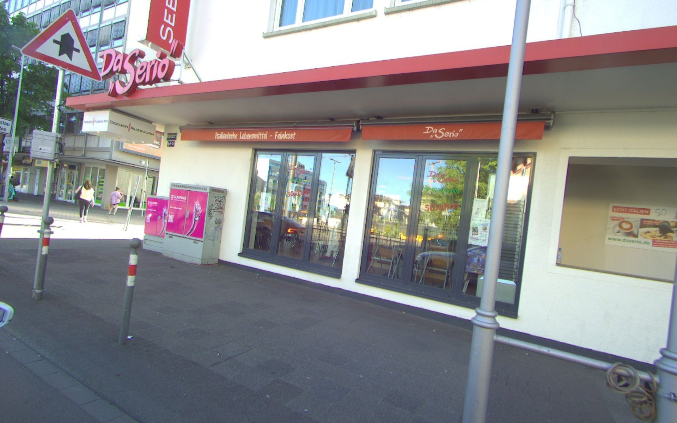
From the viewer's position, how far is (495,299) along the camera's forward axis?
5.41 metres

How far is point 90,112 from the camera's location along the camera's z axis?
8.85m

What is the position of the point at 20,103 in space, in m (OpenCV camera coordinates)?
(-19.44, -6.89, 21.17)

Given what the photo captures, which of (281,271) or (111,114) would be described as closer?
(281,271)

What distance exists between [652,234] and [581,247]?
1043 millimetres

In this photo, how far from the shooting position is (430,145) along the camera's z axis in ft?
19.4

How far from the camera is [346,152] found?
6777 millimetres

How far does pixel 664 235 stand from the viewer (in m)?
5.88

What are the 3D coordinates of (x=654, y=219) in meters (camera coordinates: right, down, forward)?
(5.43, -0.03, 6.01)

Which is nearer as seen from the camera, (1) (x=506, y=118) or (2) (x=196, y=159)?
(1) (x=506, y=118)

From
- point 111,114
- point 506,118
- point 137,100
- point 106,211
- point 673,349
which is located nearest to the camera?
point 506,118

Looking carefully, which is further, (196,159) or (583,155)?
(196,159)

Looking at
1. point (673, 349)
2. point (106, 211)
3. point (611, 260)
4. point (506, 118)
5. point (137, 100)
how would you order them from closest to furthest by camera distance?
point (506, 118)
point (673, 349)
point (611, 260)
point (137, 100)
point (106, 211)

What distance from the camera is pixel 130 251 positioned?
28.4 feet

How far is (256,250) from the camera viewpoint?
25.9 ft

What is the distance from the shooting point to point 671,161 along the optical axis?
4507 mm

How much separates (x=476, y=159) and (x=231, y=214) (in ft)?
17.7

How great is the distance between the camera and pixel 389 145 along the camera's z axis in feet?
20.5

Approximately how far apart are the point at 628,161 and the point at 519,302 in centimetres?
237

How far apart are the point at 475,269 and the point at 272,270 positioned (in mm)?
4049

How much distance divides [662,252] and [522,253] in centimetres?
286

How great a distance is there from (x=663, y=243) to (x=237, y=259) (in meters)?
8.12

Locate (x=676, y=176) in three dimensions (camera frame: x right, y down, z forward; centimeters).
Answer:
(569, -73, 588)
